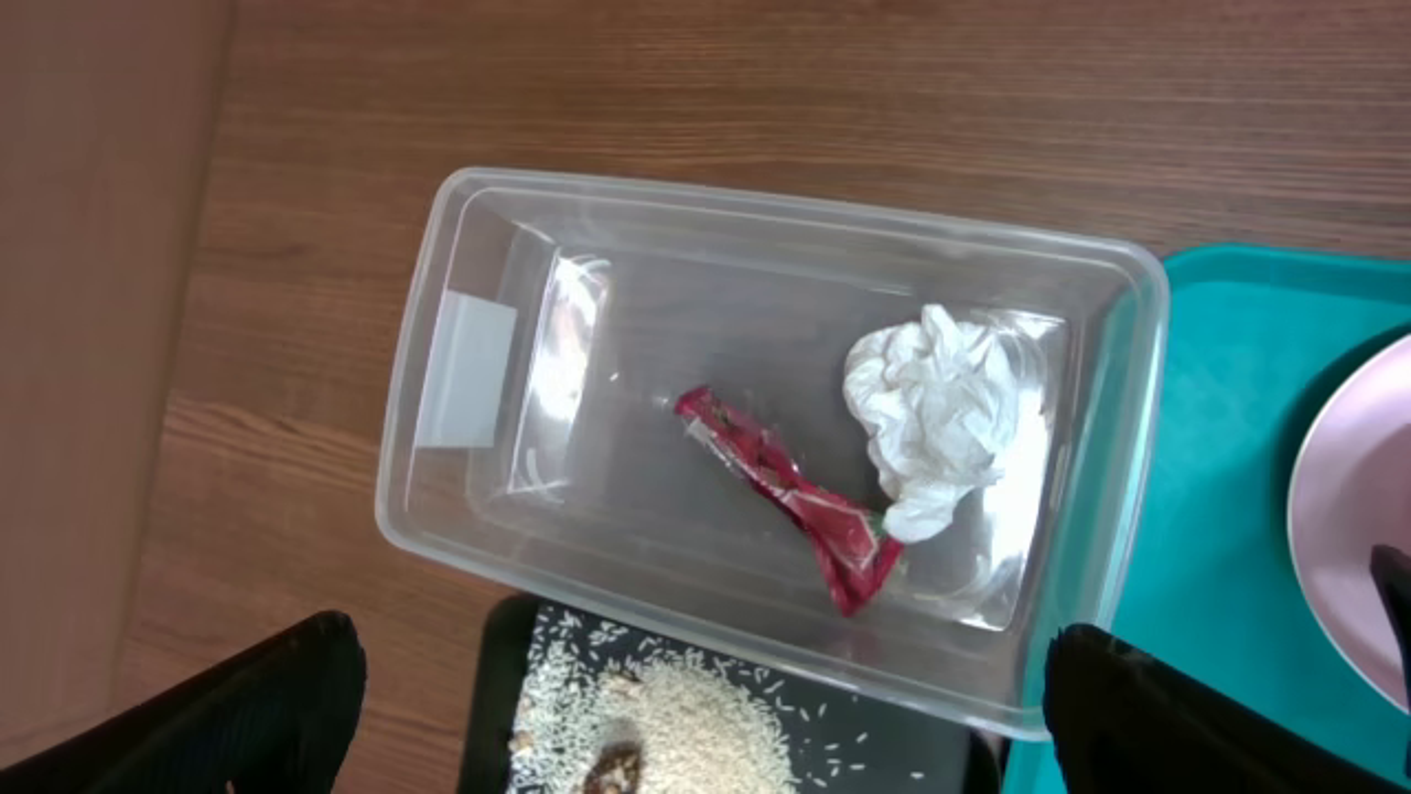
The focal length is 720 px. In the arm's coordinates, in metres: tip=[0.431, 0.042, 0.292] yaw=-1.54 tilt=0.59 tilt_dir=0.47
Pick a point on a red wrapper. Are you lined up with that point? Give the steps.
Red wrapper: pixel (854, 550)
Spot straight below the gripper: (854, 506)
Error right in the picture ~ -0.001 m
Error up in the picture ~ -0.022 m
Picture right, in the arm's axes = (cos(yaw), sin(yaw)) = (cos(-1.54), sin(-1.54)) = (0.031, -1.000)
Picture up, in the arm's axes = (-sin(yaw), cos(yaw)) = (1.000, 0.031)
Move = error right * picture right + error up * picture up = -0.001 * (0.031, -1.000) + (-0.022) * (1.000, 0.031) = (-0.022, 0.000) m
New position = tip + move = (0.431, 0.042) + (-0.022, 0.000) = (0.409, 0.042) m
Distance to move = sqrt((-0.022)**2 + 0.000**2) = 0.022 m
Lined up (within 0.02 m)? 0.022 >= 0.02, so no
